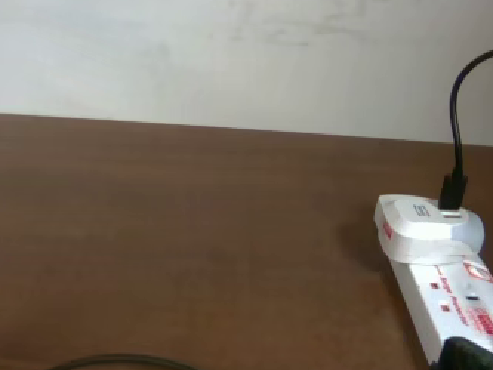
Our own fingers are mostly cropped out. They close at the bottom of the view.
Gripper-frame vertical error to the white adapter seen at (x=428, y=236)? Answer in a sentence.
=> In the gripper's own frame, the vertical correction needed to align with the white adapter seen at (x=428, y=236) is 4.3 in down.
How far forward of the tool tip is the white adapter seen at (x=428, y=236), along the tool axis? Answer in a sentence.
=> Counting only the direction the gripper points, the white adapter seen at (x=428, y=236) is ahead of the jaw tips by 8.9 in.
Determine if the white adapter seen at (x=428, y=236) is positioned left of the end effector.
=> nope
